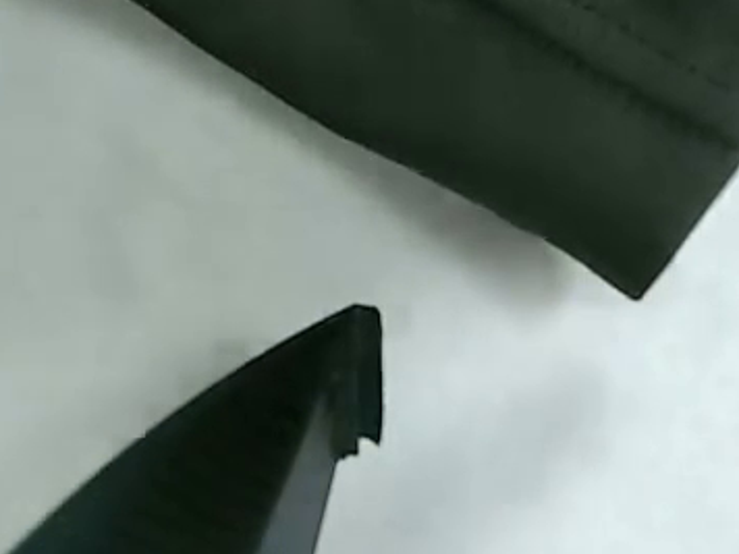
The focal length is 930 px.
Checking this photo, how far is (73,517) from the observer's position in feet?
0.30

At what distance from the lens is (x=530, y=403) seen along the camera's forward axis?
14.8 cm

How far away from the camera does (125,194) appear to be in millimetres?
143

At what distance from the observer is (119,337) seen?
0.15 metres

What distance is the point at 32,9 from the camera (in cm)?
14.0

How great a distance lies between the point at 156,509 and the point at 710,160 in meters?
0.08

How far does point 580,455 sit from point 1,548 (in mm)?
90

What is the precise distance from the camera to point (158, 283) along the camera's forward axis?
0.476 feet

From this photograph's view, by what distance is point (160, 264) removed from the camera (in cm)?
14.5

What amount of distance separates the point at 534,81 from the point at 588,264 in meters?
0.03

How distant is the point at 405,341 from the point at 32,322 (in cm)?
5.6

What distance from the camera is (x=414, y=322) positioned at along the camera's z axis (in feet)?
0.48

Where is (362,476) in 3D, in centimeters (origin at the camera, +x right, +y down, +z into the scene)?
(-0.1, 3.1, 14.9)

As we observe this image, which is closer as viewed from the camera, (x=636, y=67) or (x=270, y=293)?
(x=636, y=67)

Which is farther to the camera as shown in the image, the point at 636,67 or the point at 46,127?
the point at 46,127

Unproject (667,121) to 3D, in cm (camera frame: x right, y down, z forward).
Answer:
(3.9, -2.0, 11.9)

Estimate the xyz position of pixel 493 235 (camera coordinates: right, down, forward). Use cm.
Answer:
(1.9, -0.6, 14.4)

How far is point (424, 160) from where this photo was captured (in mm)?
132

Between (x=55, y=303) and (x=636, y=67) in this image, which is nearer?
(x=636, y=67)

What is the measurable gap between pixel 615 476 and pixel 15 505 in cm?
9.2
